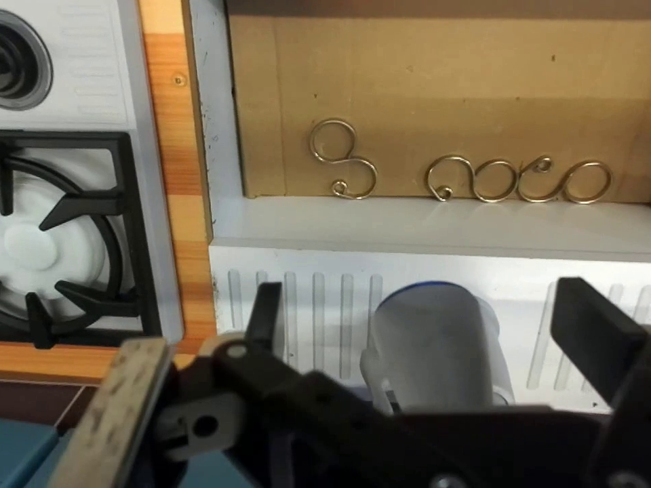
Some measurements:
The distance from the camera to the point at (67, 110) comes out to 28.5 cm.
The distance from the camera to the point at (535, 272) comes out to 28.7 cm.
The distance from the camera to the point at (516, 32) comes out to 32.0 cm.
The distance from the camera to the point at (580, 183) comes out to 35.6 cm.
